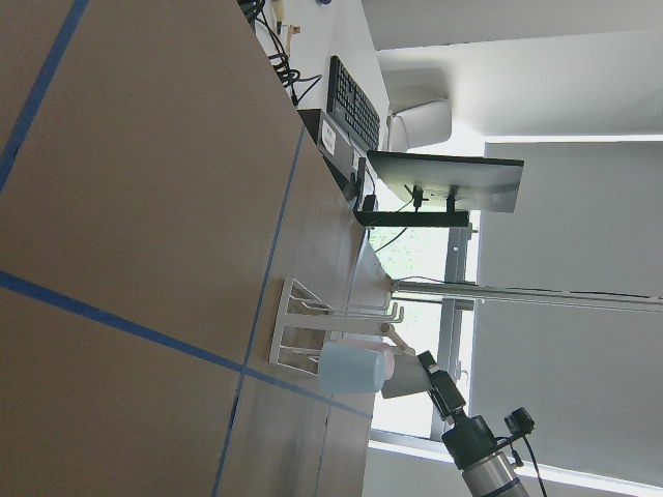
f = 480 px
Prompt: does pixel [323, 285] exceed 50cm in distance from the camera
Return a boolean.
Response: True

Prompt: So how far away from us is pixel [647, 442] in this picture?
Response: Estimated at 218.3cm.

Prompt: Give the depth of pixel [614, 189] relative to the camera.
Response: Roughly 258.3cm from the viewpoint.

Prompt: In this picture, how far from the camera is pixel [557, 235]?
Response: 260.8cm.

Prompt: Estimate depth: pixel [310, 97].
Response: Around 106.1cm.

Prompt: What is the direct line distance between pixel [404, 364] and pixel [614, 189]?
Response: About 234.1cm, straight-line.

